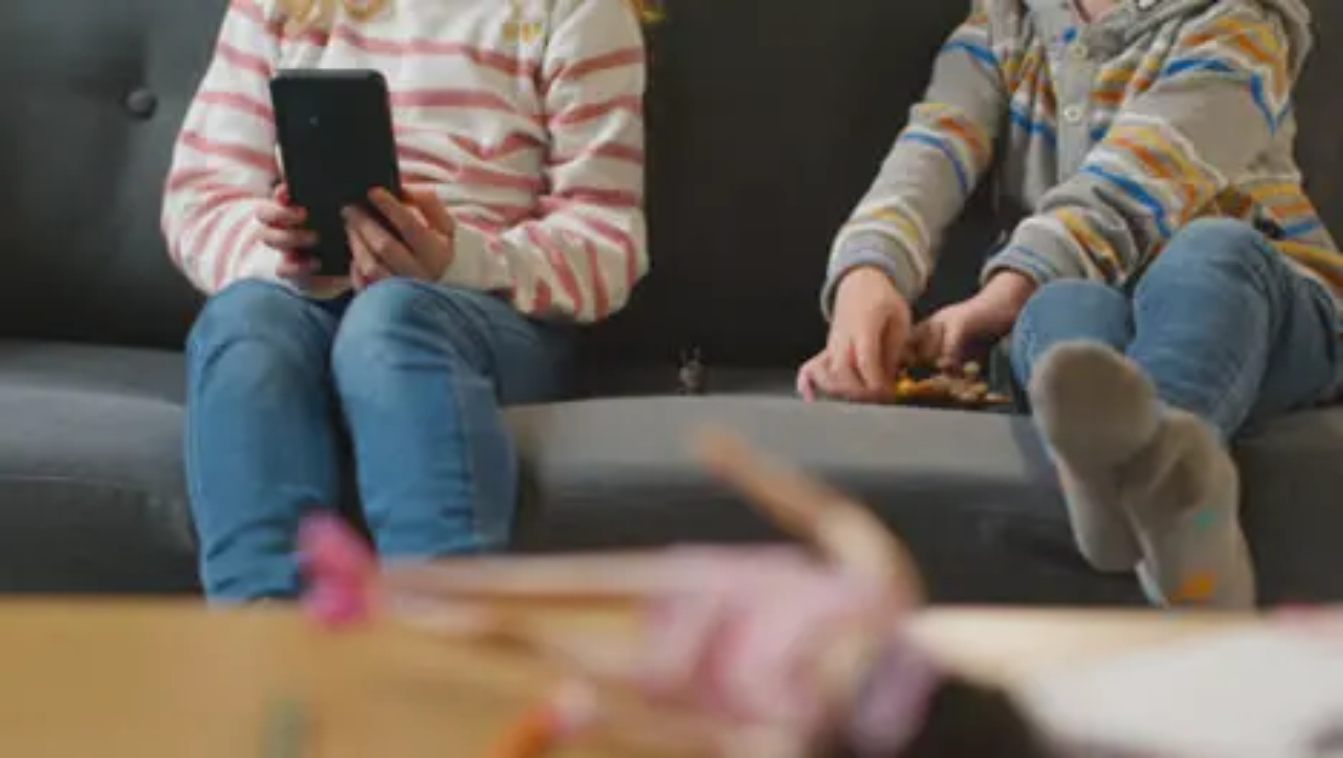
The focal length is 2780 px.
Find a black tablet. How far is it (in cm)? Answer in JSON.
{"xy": [334, 150], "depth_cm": 260.3}
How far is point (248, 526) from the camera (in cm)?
236.1
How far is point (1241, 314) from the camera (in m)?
2.488
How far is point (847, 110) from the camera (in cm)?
310.2
